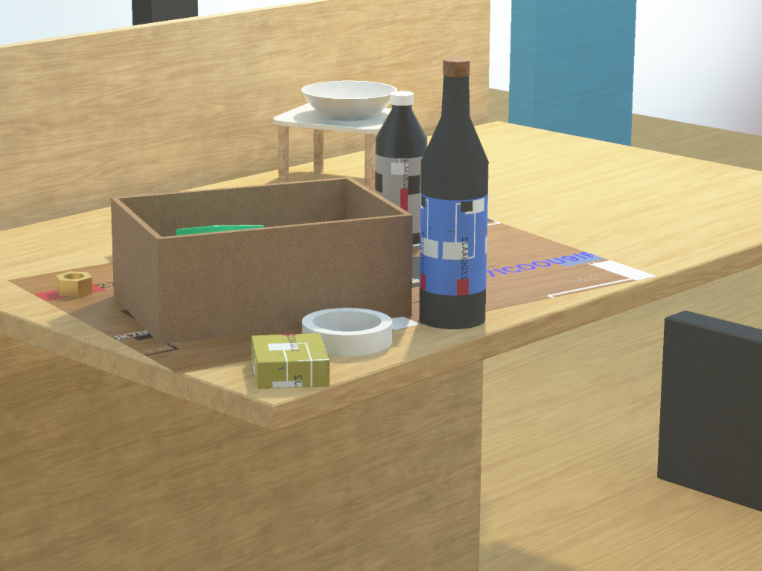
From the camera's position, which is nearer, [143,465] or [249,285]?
[249,285]

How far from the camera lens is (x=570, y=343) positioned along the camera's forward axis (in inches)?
197.46

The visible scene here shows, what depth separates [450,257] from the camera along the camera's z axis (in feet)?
7.480

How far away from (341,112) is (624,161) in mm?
499

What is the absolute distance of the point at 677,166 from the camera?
3093 mm

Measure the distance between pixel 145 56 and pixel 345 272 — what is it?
2.313 ft

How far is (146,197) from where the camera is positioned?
239.8cm

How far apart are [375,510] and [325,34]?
827mm

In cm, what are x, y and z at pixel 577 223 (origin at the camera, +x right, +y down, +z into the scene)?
(26.6, -8.4, 276.4)

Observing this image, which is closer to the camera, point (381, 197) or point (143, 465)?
point (381, 197)

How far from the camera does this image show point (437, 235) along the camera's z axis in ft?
7.474

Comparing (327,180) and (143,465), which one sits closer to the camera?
(327,180)

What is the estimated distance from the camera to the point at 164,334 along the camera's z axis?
7.361ft

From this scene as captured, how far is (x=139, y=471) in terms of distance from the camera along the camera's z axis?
302.0cm

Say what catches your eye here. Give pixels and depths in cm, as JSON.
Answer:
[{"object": "box", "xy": [289, 360], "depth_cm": 210.3}]

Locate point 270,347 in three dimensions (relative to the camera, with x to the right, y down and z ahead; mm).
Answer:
(-116, 65, 2145)

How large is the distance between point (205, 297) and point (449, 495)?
55.25 inches

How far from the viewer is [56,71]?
9.055ft
